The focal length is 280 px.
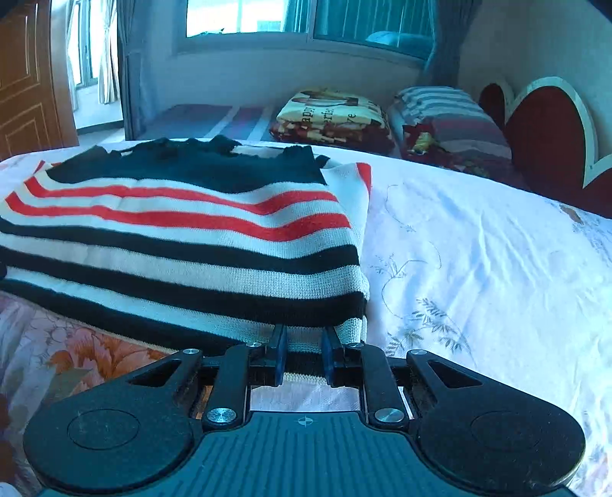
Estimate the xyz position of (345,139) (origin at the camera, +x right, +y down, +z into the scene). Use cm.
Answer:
(15.7, -51.1, 108.7)

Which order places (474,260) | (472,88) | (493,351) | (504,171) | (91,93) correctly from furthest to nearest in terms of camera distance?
1. (91,93)
2. (472,88)
3. (504,171)
4. (474,260)
5. (493,351)

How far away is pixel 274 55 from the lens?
1.365 metres

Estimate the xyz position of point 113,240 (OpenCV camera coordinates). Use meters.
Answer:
(-0.162, -0.020, 0.198)

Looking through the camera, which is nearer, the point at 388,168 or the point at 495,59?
the point at 388,168

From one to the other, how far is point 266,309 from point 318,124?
1.070m

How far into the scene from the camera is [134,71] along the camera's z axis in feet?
3.957

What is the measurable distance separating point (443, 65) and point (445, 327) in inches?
72.78

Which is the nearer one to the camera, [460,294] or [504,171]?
[460,294]

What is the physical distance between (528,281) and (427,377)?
255mm

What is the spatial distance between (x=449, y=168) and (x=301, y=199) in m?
1.077

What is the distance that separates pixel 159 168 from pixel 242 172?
107 millimetres

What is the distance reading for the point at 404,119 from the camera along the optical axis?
4.061ft

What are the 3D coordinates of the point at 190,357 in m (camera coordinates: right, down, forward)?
(-0.036, 0.029, 0.080)

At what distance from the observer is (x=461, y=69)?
1.297 metres

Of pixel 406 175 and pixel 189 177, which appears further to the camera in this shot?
pixel 406 175

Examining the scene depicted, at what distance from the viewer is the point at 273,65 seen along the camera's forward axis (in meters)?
1.403

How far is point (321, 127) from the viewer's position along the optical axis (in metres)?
1.068

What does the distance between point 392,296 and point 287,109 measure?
115.5 centimetres

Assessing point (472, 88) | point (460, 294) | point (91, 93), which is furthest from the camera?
point (91, 93)

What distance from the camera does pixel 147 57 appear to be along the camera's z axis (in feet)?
3.990

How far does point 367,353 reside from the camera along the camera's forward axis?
8.9cm

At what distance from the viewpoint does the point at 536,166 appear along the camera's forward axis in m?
1.001
